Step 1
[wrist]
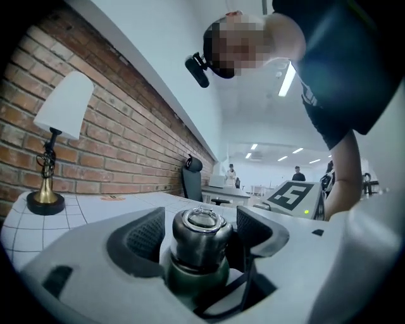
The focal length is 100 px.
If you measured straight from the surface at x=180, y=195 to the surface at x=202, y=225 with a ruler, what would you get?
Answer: Approximately 108.2 cm
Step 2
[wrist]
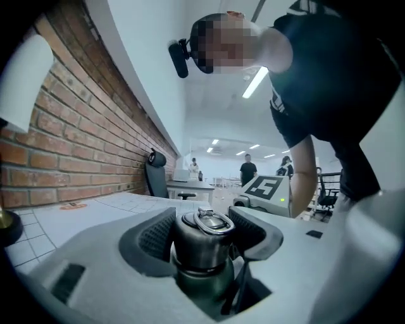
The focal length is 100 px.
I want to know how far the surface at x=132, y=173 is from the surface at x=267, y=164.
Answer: Approximately 531.1 cm
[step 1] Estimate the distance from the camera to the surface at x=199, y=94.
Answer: Approximately 101.1 cm
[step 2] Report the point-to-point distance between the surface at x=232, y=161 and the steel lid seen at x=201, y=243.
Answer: Approximately 502.4 cm
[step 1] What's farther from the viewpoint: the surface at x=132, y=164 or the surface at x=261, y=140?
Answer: The surface at x=261, y=140
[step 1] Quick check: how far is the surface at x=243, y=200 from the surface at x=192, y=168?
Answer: Approximately 78.3 cm
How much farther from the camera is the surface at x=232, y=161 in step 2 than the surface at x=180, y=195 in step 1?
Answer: 376.6 cm
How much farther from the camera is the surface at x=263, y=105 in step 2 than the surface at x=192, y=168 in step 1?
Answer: 153.2 cm
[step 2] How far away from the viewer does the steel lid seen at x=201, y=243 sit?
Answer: Approximately 7.1 cm
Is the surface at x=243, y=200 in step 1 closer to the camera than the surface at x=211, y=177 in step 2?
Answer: Yep
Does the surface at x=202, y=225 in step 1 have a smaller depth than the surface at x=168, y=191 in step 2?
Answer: Yep
